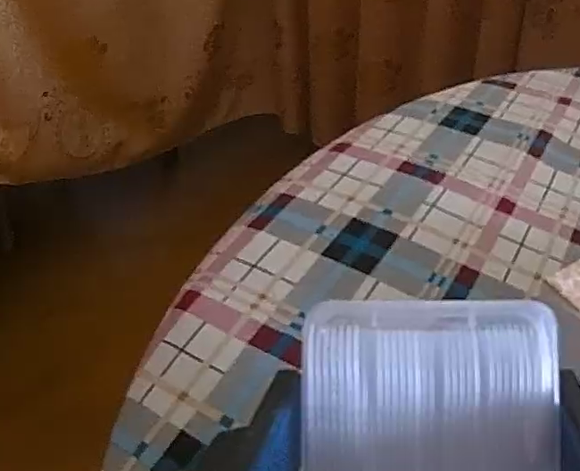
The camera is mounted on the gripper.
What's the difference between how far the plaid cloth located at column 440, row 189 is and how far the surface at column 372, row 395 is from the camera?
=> by 12.6 centimeters
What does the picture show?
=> A translucent ribbed plastic object is in front of a round table with a plaid cloth, with orange-brown curtains behind it.
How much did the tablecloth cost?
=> Can't tell from the photo.
